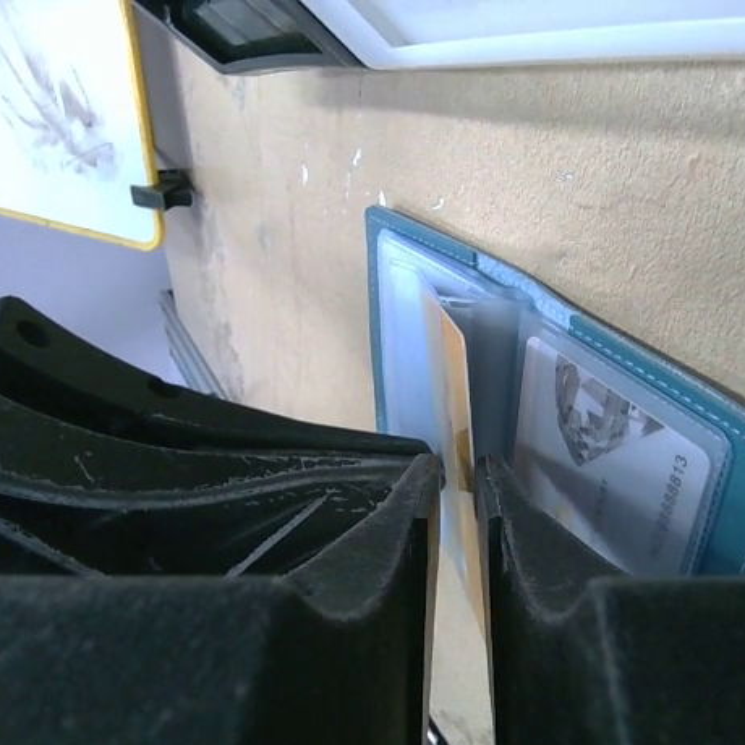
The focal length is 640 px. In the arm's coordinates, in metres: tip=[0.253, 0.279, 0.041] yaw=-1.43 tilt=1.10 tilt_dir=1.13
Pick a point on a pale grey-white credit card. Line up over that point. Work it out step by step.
Pale grey-white credit card: at (604, 457)
Spot straight below the gripper: (528, 444)
Error right in the image ≈ 0.027 m
Error up in the image ≈ 0.008 m (as if seen from straight overhead; perspective puts the point's pixel below the landing spot)
Image right, in the arm's axes = (cos(yaw), sin(yaw)) = (cos(-1.43), sin(-1.43)) = (0.140, -0.990)
Image up, in the arm's axes = (-sin(yaw), cos(yaw)) = (0.990, 0.140)
Move = error right * image right + error up * image up = 0.027 * (0.140, -0.990) + 0.008 * (0.990, 0.140) = (0.012, -0.026) m
Goal = tip + move = (0.253, 0.279) + (0.012, -0.026) = (0.265, 0.253) m
Length of the move = sqrt(0.012^2 + (-0.026)^2) = 0.029 m
Lined up before moving (within 0.02 m)? 0.029 >= 0.02, so no
